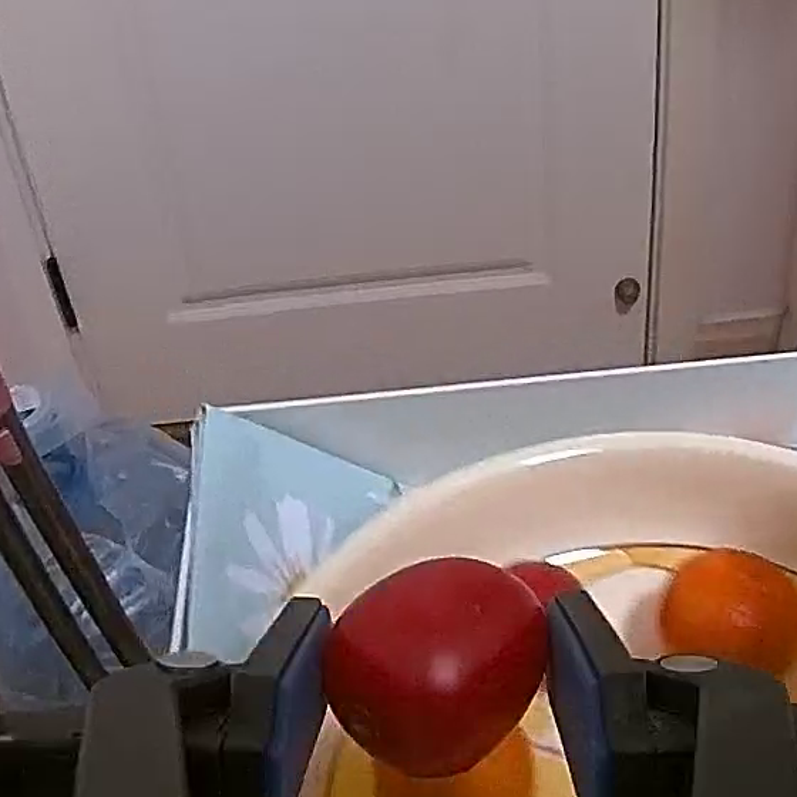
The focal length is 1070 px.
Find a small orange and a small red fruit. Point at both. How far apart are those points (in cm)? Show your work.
Small orange: pixel (727, 605), depth ≈ 24.8 cm
Small red fruit: pixel (436, 656), depth ≈ 13.1 cm
Gap in the image plane ≈ 7.3 cm
Depth gap = 24.8 - 13.1 = 11.7 cm
Total distance = √(gap in the image plane² + depth gap²) = √(7.3² + 11.7²) = 13.8 cm
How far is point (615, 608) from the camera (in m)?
0.285
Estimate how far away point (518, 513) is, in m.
0.290
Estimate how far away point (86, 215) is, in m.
1.245
